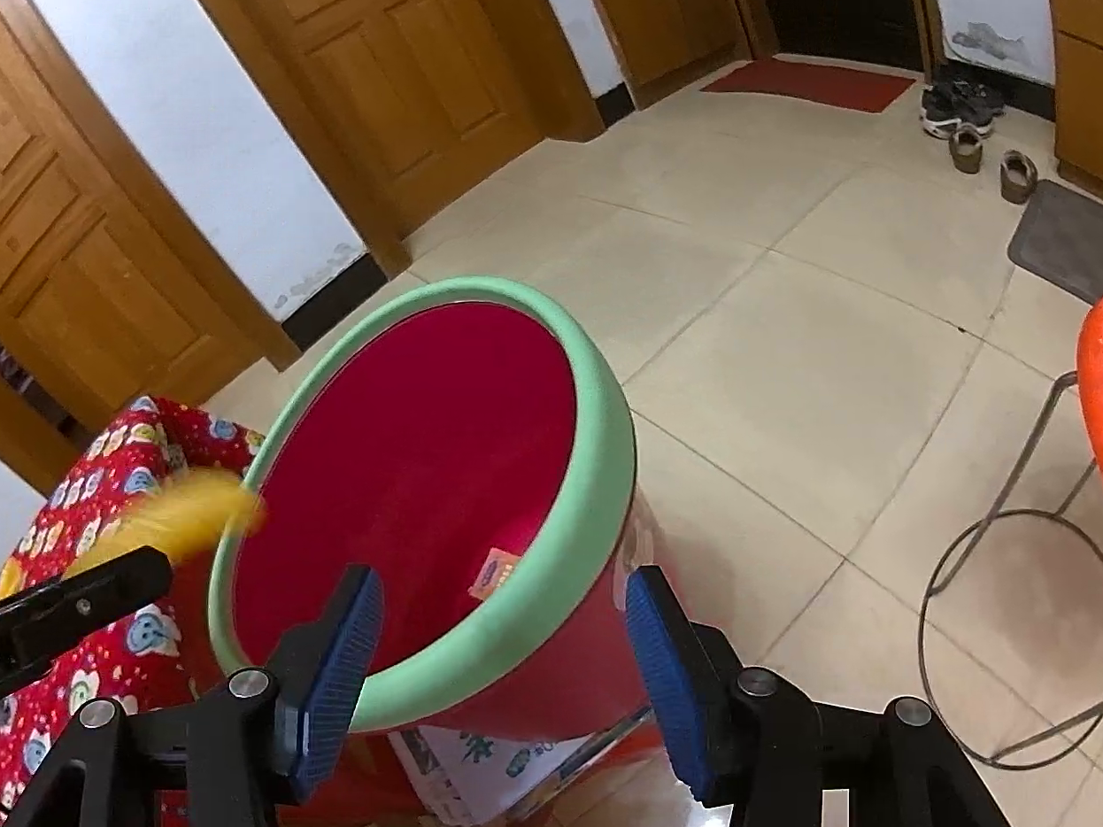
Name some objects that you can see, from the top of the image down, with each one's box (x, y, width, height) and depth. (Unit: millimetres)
- red doormat: [703, 58, 212, 55]; 1385 mm
- red bucket: [210, 278, 453, 462]; 391 mm

